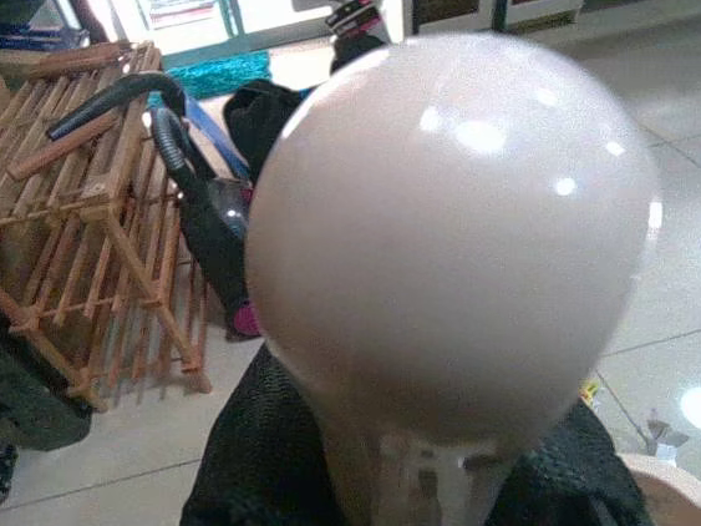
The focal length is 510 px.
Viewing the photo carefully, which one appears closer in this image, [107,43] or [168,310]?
[168,310]

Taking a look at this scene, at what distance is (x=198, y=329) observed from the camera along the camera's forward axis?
3.126ft

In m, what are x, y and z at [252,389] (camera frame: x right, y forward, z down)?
(-0.013, 0.065, 0.016)

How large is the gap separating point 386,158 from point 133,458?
927mm

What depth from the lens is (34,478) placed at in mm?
833

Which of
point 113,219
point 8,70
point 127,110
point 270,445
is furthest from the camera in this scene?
point 8,70

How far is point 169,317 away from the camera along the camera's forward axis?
2.503 feet

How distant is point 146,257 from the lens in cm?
83.0

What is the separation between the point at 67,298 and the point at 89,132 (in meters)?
0.244

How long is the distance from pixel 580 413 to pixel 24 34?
1.326 meters

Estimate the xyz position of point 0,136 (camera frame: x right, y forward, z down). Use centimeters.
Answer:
(-55.5, 80.1, -20.1)

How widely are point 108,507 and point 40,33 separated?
959mm

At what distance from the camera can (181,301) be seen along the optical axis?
0.956 metres

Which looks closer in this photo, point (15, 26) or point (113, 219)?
point (113, 219)

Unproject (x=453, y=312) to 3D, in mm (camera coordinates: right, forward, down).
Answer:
(10, 48, 5)

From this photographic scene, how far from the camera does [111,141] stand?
0.725 metres

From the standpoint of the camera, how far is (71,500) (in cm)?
79.9

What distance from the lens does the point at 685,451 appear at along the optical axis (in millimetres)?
743

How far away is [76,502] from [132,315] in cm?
34.7

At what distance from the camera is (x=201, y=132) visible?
890mm

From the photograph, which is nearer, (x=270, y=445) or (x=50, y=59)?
(x=270, y=445)

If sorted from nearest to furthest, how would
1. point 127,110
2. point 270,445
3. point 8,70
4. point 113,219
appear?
point 270,445 → point 113,219 → point 127,110 → point 8,70

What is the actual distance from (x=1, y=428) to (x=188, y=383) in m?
0.338
